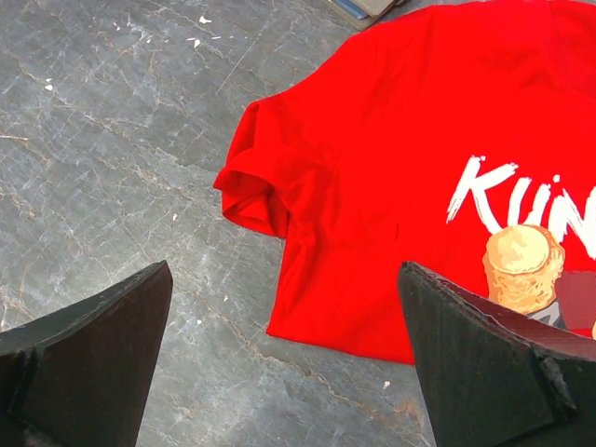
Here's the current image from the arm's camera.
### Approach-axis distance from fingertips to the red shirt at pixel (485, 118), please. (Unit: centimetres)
18.3

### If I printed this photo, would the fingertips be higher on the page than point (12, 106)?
no

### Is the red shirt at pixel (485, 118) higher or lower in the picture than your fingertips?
higher

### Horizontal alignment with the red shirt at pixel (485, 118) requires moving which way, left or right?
right

